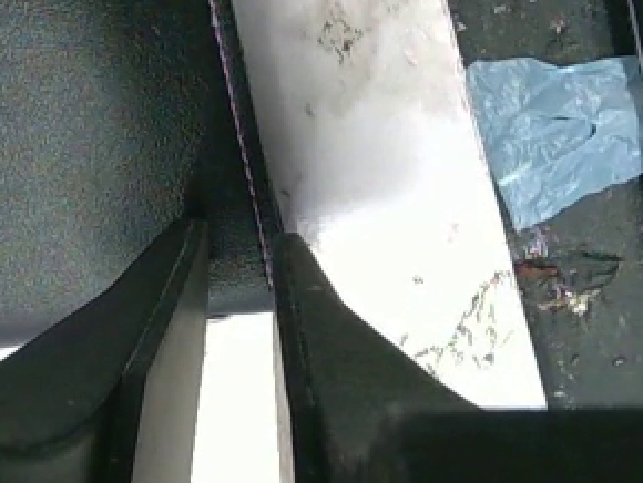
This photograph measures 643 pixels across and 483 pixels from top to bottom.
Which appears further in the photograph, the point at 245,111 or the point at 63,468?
the point at 245,111

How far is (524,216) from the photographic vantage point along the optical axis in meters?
0.176

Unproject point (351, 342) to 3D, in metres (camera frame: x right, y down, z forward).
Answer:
(0.003, 0.011, 0.095)

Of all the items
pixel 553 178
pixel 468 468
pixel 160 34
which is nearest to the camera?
pixel 468 468

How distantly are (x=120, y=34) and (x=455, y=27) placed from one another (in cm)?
5.6

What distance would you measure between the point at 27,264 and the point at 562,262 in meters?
0.106

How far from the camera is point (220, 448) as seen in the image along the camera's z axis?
189 millimetres

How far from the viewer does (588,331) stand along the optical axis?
0.190 metres

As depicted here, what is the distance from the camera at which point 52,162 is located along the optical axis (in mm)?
140

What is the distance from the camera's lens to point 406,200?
16.0cm

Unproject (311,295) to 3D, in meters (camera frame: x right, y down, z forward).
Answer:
(-0.001, 0.007, 0.110)

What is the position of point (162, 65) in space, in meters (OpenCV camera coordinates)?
(-0.025, -0.028, 0.133)

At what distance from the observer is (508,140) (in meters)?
0.170

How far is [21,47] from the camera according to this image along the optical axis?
131 mm

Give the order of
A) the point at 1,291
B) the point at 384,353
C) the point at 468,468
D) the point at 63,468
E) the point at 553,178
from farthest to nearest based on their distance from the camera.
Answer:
the point at 553,178
the point at 1,291
the point at 384,353
the point at 63,468
the point at 468,468

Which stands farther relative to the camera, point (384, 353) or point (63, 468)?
point (384, 353)

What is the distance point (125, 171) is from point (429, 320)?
6.6 cm

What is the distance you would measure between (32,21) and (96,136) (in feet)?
0.069

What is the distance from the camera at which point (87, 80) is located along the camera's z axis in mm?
134

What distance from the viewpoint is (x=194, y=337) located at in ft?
0.424

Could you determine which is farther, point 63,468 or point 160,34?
point 160,34

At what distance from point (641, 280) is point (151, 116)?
10.8 cm

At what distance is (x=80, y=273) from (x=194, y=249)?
0.029 meters
